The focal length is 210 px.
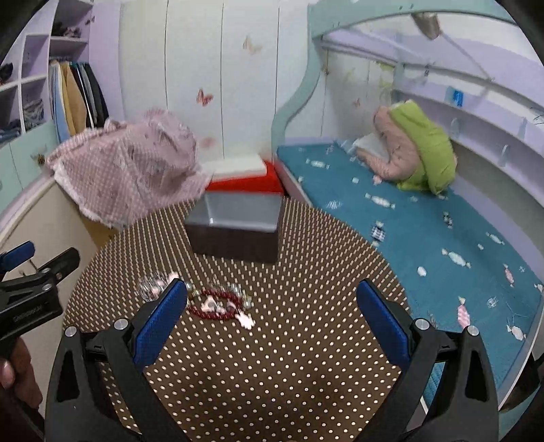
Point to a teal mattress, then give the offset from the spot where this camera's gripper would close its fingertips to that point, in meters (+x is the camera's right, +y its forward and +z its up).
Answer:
(425, 231), offset (0.718, 0.664, -0.012)

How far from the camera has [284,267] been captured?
1.036 feet

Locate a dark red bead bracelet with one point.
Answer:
[217, 304]

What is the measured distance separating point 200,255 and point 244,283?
0.10 m

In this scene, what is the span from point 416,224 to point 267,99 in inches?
50.27

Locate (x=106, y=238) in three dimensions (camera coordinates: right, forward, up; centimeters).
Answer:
(-91.5, 89.4, -9.3)

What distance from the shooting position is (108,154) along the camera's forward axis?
63.6 cm

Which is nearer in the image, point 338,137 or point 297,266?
point 297,266

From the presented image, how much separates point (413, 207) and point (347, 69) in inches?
47.27

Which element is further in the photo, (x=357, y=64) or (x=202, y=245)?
(x=357, y=64)

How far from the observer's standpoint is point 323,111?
4.858 ft

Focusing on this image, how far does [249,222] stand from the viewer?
293 mm

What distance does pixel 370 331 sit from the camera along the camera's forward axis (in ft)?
0.72

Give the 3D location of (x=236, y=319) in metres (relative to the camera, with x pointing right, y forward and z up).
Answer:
(-0.045, 0.244, -0.125)

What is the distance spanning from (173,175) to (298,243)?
3.293 ft

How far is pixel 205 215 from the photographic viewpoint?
30.7 cm

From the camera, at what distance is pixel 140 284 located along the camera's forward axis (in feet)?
0.91

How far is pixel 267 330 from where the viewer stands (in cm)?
23.2

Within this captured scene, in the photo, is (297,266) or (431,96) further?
(431,96)
